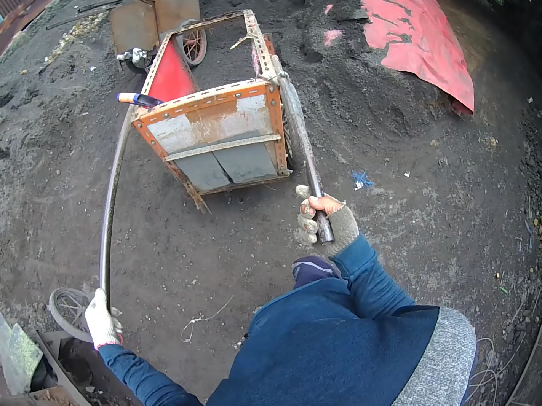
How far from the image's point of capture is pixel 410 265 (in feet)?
4.156

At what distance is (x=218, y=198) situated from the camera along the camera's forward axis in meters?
1.512

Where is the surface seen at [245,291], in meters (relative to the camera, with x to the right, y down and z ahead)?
(-0.151, 0.530, 1.327)

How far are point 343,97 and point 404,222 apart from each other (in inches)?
40.37

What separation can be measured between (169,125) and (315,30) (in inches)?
68.24

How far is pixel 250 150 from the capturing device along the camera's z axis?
0.947 metres

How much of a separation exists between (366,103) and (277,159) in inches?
42.52

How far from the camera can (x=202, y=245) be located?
4.742ft

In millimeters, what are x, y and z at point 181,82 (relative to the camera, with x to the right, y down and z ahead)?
(-521, -708, 1168)

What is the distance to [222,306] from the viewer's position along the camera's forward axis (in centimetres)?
129.9

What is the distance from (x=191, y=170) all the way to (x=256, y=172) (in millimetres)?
307

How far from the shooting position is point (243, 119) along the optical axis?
77.5 cm

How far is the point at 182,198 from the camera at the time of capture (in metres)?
1.546

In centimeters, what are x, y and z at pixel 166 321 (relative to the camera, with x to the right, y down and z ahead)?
(-67.2, 78.2, 128.0)

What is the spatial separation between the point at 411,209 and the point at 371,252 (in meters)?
1.270

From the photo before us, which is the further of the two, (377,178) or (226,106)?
(377,178)

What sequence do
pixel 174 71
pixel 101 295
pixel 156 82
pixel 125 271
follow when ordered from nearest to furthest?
pixel 101 295 < pixel 156 82 < pixel 174 71 < pixel 125 271

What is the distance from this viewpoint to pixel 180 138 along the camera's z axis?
0.805 metres

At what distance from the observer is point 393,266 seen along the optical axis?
4.216 feet

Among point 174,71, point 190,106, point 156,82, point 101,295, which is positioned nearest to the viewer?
point 101,295

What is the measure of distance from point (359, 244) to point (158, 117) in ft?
2.304

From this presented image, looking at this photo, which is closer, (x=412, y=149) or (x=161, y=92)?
(x=161, y=92)

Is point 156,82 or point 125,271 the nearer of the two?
point 156,82
